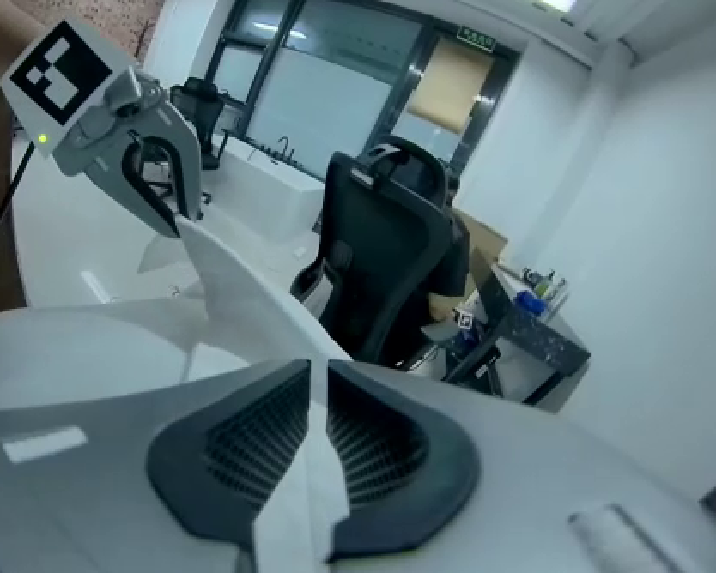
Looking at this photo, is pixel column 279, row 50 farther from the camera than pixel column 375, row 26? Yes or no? Yes.
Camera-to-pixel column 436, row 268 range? Roughly 0.91 m.
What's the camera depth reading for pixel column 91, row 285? Roughly 0.94 m.
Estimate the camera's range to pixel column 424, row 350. Roughly 0.95 m.
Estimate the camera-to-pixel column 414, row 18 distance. Roughly 1.72 m.
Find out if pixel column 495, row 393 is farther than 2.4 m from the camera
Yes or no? No.
